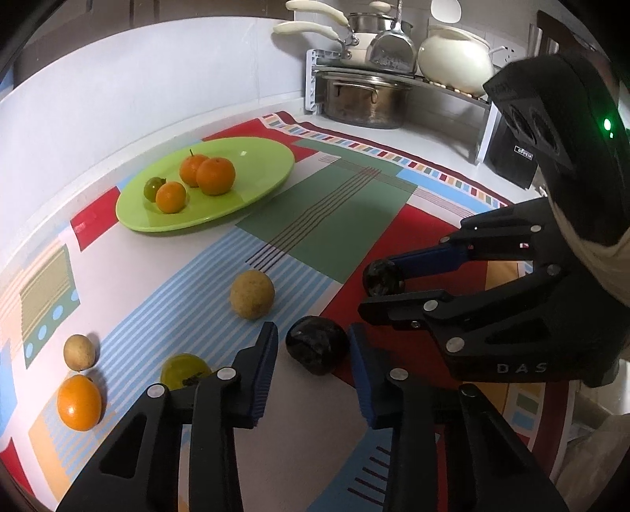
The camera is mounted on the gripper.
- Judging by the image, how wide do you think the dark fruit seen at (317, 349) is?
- 1.2 in
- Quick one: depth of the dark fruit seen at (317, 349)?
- 4.2 in
